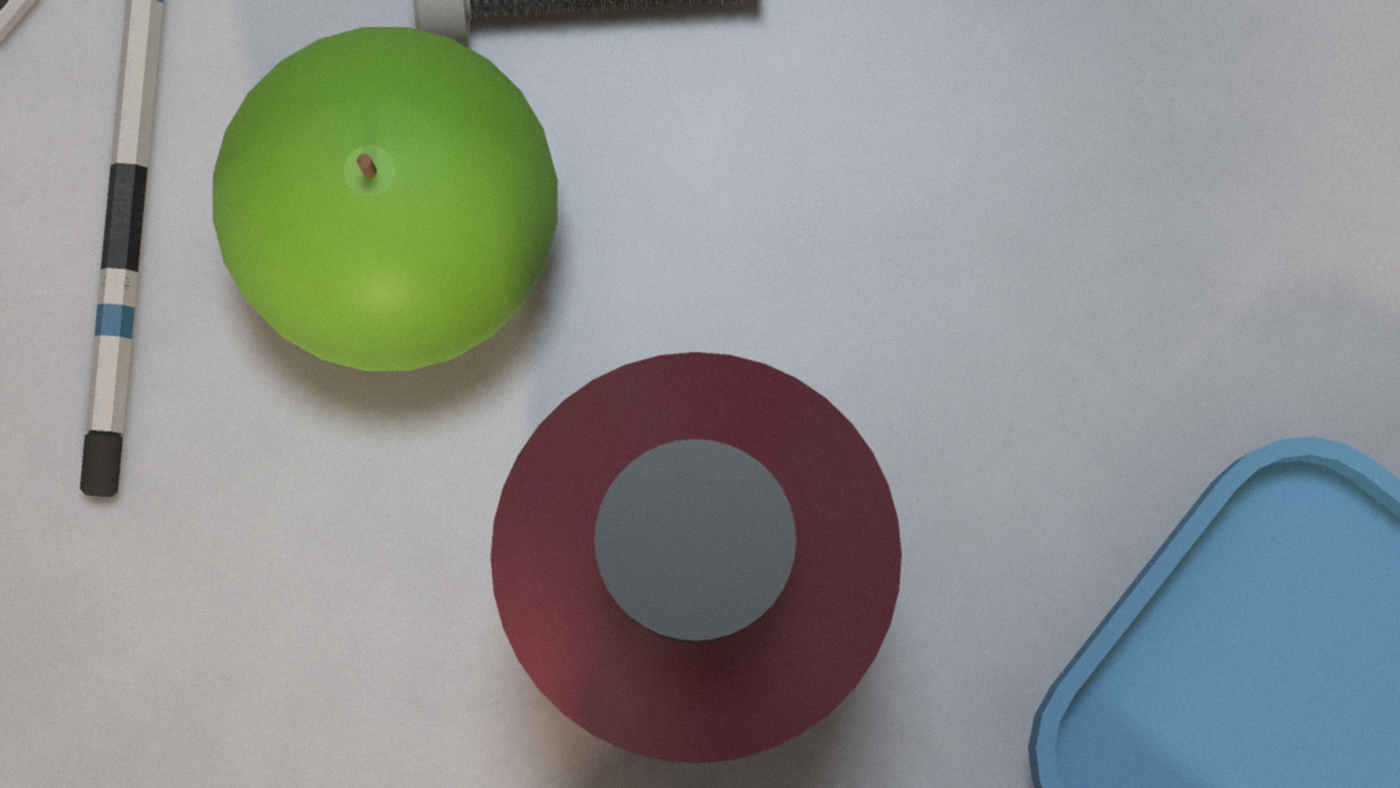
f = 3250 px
Farther one, the bottle at (696, 557) or pixel (1126, 699)?
A) pixel (1126, 699)
B) the bottle at (696, 557)
Answer:
A)
Report the depth value at pixel (761, 441).
A) 0.51 m
B) 0.93 m
C) 0.28 m
Answer:
A)
If I'm looking through this camera, how far away is pixel (741, 465)?
A) 0.79 m
B) 0.48 m
Answer:
B)
What distance is pixel (1239, 436) from the camera at?
A) 1.01 m
B) 0.62 m
Answer:
B)
What is the depth value of pixel (502, 164)?
A) 0.58 m
B) 0.34 m
Answer:
A)
